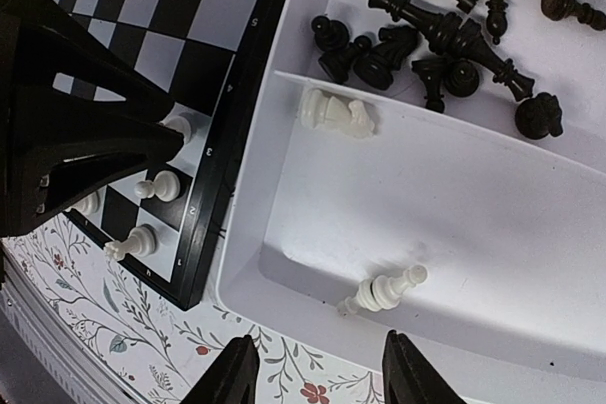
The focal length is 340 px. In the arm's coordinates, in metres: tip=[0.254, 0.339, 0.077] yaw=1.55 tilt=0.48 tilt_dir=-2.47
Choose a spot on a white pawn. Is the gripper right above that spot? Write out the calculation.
White pawn: at (377, 294)
Going straight down, the gripper lands at: (357, 284)
Error right in the image: about 0.009 m
Error up in the image: about -0.003 m
Image right, in the arm's axes = (cos(yaw), sin(yaw)) = (cos(1.55), sin(1.55)) = (0.021, 1.000)
Image up, in the arm's axes = (-sin(yaw), cos(yaw)) = (-1.000, 0.021)
Move = error right * image right + error up * image up = 0.009 * (0.021, 1.000) + (-0.003) * (-1.000, 0.021) = (0.003, 0.009) m
Target = tip + move = (0.254, 0.339) + (0.003, 0.009) = (0.257, 0.348) m
Length of the move = sqrt(0.003^2 + 0.009^2) = 0.009 m
Lined up (within 0.02 m)? 0.009 < 0.02, so yes
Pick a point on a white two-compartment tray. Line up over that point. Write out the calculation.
White two-compartment tray: at (517, 226)
Going straight down, the gripper lands at: (357, 284)
Error right in the image: about 0.070 m
Error up in the image: about 0.025 m
Image right, in the arm's axes = (cos(yaw), sin(yaw)) = (cos(1.55), sin(1.55)) = (0.021, 1.000)
Image up, in the arm's axes = (-sin(yaw), cos(yaw)) = (-1.000, 0.021)
Move = error right * image right + error up * image up = 0.070 * (0.021, 1.000) + 0.025 * (-1.000, 0.021) = (-0.024, 0.071) m
Target = tip + move = (0.254, 0.339) + (-0.024, 0.071) = (0.230, 0.410) m
Length of the move = sqrt((-0.024)^2 + 0.071^2) = 0.075 m
Lined up to begin with (within 0.02 m)? 0.075 >= 0.02, so no
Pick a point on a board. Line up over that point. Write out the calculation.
Board: at (186, 9)
Going straight down, the gripper lands at: (357, 284)
Error right in the image: about -0.085 m
Error up in the image: about 0.135 m
Image right, in the arm's axes = (cos(yaw), sin(yaw)) = (cos(1.55), sin(1.55)) = (0.021, 1.000)
Image up, in the arm's axes = (-sin(yaw), cos(yaw)) = (-1.000, 0.021)
Move = error right * image right + error up * image up = -0.085 * (0.021, 1.000) + 0.135 * (-1.000, 0.021) = (-0.137, -0.082) m
Target = tip + move = (0.254, 0.339) + (-0.137, -0.082) = (0.117, 0.257) m
Length of the move = sqrt((-0.137)^2 + (-0.082)^2) = 0.160 m
Lined up to begin with (within 0.02 m)? 0.160 >= 0.02, so no
